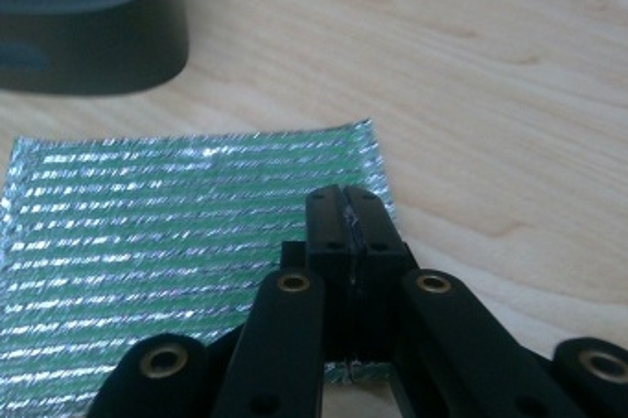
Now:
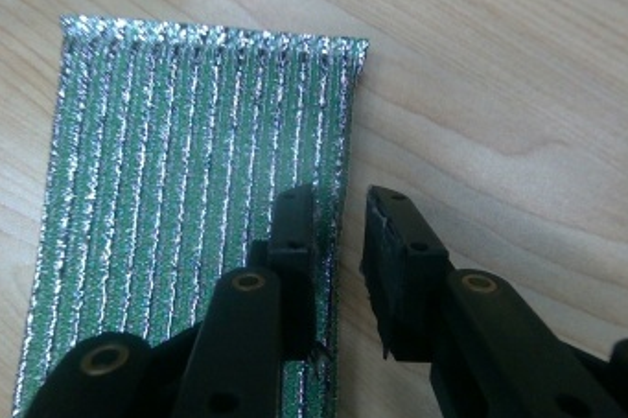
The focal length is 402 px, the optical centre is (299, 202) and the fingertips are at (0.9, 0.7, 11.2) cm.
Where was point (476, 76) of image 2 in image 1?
[451, 177]
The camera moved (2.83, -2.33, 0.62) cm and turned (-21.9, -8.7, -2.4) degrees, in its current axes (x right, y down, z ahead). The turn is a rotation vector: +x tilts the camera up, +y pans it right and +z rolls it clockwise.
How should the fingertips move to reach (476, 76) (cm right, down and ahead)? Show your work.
In image 1: (451, 177)
Lens distortion: small
With the camera's turn undone = (451, 177) rotated by (21.9, 8.7, 2.4) degrees = (552, 11)
Parallax in x = 552 - 476 = 76 px
Pixels from centre = 552 - 299 = 253 px
Depth = (focal length * move right - pixels from centre * move ahead) / parallax = (402 * 2.83 - 253 * 0.62) / 76 = (1137.66 - 156.86) / 76 = 980.8 / 76 = 12.9 cm
Right of the camera = (x - centre x) * depth / focal length = (476 - 299) * 12.9 / 402 = 5.7 cm
Down from the camera = (y - centre y) * depth / focal length = (76 - 202) * 12.9 / 402 = -4.0 cm
Offset = (right, down, depth) - fingertips = (5.7, -4.0, 12.9) - (0.9, 0.7, 11.2) = (4.8, -4.7, 1.7) cm
Between the fingers? no
